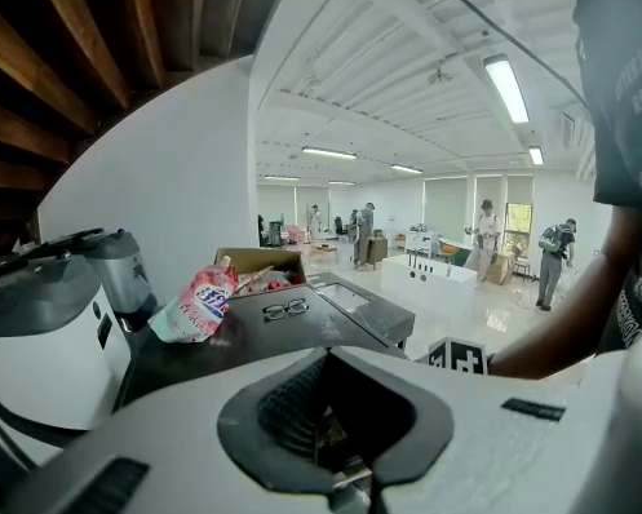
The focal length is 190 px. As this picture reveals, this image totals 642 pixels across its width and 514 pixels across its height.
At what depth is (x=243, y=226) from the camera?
1545 millimetres

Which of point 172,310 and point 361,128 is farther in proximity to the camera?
point 361,128

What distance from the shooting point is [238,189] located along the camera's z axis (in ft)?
4.783

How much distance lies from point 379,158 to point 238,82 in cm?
421.6

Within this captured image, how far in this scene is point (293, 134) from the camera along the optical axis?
10.993 ft

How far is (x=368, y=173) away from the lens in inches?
196.12

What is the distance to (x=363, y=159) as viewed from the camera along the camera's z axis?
15.266 feet

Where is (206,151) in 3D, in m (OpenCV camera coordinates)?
(-0.871, -0.793, 1.244)

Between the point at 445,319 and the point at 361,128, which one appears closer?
the point at 445,319

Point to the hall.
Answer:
(482, 227)

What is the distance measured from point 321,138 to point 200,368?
13.637 ft

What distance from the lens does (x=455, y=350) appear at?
212 mm

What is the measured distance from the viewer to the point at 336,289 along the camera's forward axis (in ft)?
4.945

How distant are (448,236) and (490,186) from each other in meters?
1.740

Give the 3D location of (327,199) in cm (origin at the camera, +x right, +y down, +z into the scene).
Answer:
(18.6, -167.6, 553.5)

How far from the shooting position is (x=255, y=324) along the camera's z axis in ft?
1.715

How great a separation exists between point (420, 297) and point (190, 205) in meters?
3.148

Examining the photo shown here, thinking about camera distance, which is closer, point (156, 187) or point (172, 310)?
point (172, 310)
